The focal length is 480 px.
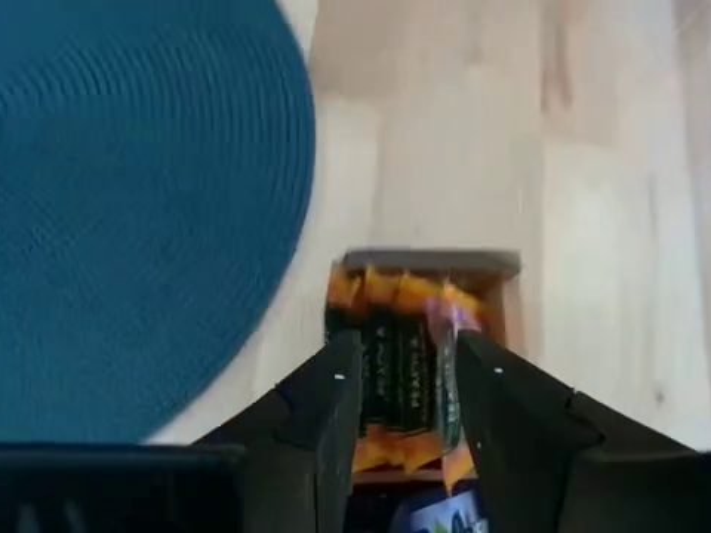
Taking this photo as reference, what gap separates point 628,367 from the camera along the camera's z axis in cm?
24.1

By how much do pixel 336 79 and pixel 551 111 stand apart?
0.420 ft

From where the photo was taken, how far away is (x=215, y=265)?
237 mm

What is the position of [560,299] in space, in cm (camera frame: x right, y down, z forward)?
(10.8, 1.7, 24.8)

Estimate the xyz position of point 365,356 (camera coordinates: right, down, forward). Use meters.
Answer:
(0.003, 0.031, 0.166)

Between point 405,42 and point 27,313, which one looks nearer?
point 27,313

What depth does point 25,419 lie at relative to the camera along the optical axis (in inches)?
8.26

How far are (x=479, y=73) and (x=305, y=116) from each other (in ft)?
0.35

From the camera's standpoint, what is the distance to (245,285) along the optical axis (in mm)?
235

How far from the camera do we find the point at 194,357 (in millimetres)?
223

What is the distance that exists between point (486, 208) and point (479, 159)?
0.097 ft

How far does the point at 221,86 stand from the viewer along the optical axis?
265mm

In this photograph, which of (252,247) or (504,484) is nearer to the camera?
(504,484)

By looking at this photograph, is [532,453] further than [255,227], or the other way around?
[255,227]

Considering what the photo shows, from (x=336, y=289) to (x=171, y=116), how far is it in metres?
0.15

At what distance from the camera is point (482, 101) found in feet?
0.92

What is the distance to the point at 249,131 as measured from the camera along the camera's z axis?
260mm

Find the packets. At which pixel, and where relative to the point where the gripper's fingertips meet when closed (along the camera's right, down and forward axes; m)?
[400,333], offset (0.003, 0.004, 0.060)
